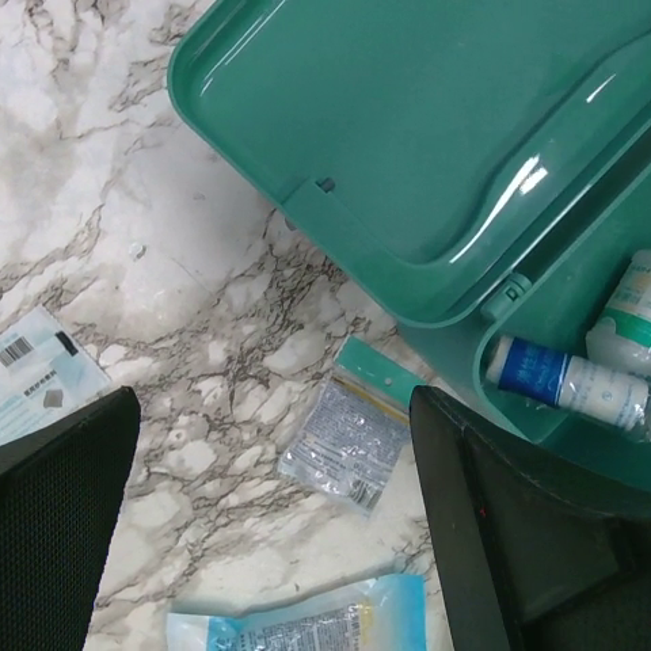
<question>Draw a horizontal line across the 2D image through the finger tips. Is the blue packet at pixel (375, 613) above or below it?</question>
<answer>below</answer>
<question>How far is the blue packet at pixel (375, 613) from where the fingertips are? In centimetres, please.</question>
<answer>26.9</answer>
